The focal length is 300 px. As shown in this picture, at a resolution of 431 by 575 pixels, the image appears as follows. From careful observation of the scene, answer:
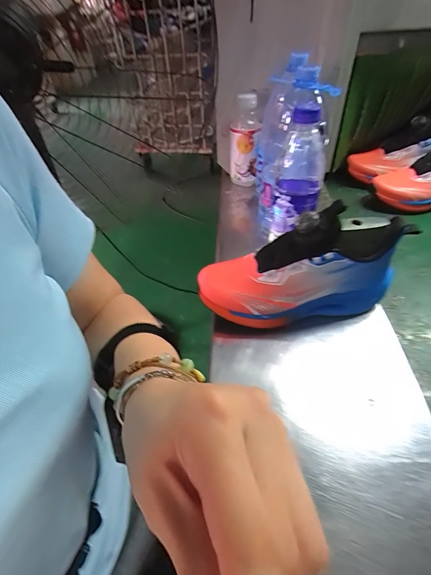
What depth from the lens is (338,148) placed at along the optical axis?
2.421ft

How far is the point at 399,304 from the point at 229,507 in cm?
46.9

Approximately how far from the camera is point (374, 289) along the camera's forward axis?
0.402 m

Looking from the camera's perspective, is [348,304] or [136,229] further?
[136,229]

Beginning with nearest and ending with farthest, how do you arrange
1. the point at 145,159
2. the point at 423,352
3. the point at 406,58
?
the point at 423,352 < the point at 406,58 < the point at 145,159

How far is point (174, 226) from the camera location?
2.055 m

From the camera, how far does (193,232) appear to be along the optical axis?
202.2cm

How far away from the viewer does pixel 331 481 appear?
282mm

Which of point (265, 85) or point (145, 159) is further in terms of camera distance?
point (145, 159)

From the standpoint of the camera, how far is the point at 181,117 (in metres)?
2.042

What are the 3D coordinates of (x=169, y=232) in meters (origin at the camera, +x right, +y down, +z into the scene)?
(-0.309, -0.370, 2.063)

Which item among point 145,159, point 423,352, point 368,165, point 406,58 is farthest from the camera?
point 145,159

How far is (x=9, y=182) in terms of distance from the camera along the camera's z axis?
0.179m

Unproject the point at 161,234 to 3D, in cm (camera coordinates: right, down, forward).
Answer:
(-36.7, -36.0, 206.5)

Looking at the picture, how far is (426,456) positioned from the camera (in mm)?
289

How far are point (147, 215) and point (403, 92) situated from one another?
1.690m

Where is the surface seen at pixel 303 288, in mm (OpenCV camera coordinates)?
(111, 1, 382)

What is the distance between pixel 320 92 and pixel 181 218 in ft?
5.478

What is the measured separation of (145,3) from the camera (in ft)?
5.464

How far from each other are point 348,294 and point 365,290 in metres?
0.024

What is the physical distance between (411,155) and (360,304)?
48.5 centimetres

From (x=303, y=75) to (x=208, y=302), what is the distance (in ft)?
1.148

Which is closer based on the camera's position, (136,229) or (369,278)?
(369,278)
